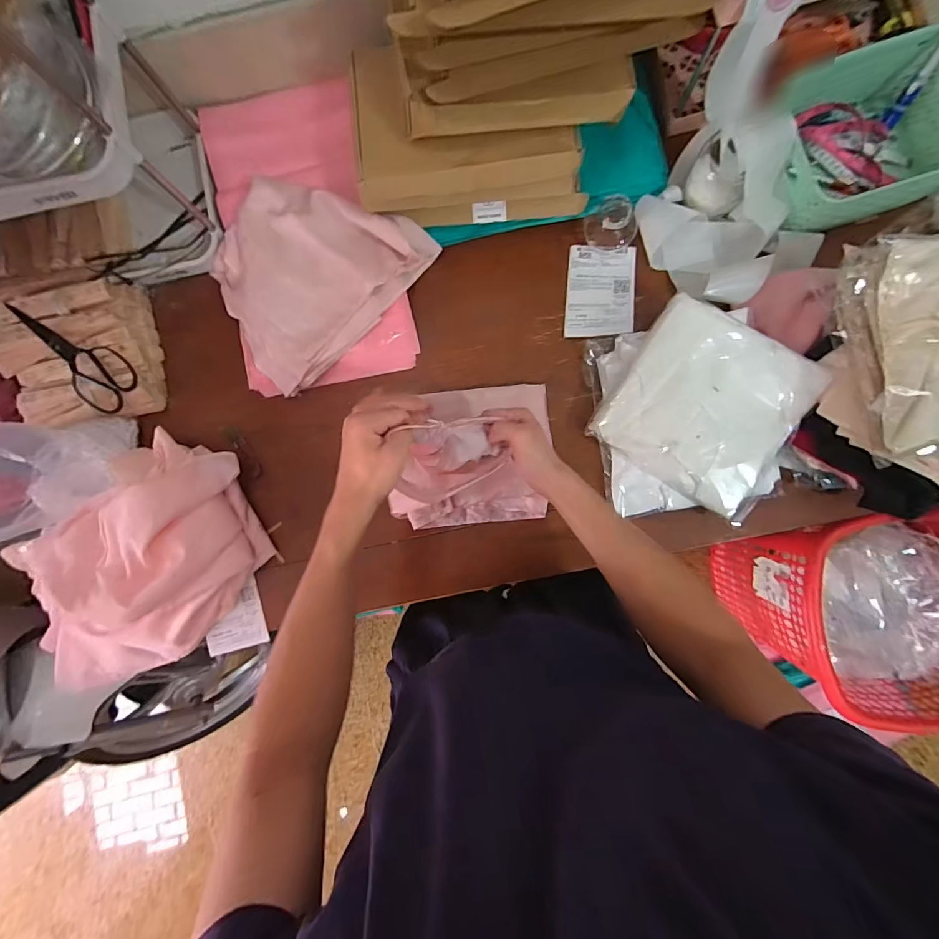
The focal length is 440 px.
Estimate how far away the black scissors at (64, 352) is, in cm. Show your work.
Edge pixels: (5, 305), (134, 390)
Actual size across the line of sight ≈ 23.9 cm
Size in pixels = √((134 − 5)² + (390 − 305)²) = 154 px
Distance = focal length × actual size / size in pixels = 440 × 23.9 / 154 = 68.3 cm
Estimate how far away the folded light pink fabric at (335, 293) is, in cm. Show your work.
Edge pixels: (423, 229), (277, 391)
Actual size across the line of sight ≈ 33.9 cm
Size in pixels = √((423 − 277)² + (391 − 229)²) = 218 px
Distance = focal length × actual size / size in pixels = 440 × 33.9 / 218 = 68.4 cm
